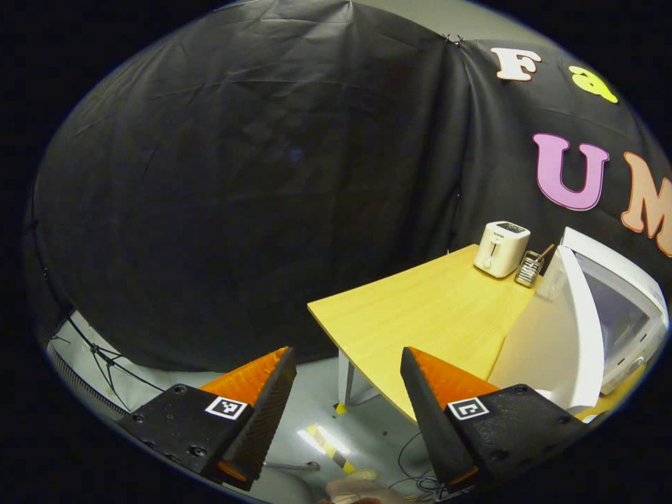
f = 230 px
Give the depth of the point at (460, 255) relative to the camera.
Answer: 71.3 centimetres
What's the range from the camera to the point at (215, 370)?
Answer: 83.6 centimetres
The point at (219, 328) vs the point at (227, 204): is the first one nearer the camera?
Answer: No
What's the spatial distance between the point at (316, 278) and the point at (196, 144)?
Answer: 56.2 centimetres
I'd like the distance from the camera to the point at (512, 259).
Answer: 54.2 centimetres
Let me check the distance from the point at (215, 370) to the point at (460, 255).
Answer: 124.0 centimetres
